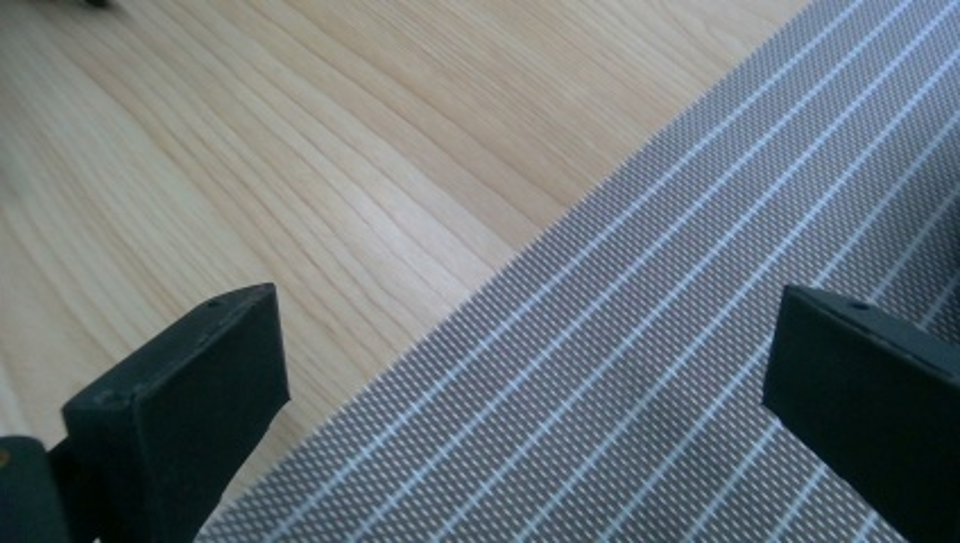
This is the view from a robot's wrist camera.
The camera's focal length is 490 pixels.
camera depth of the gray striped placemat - 12.5 centimetres
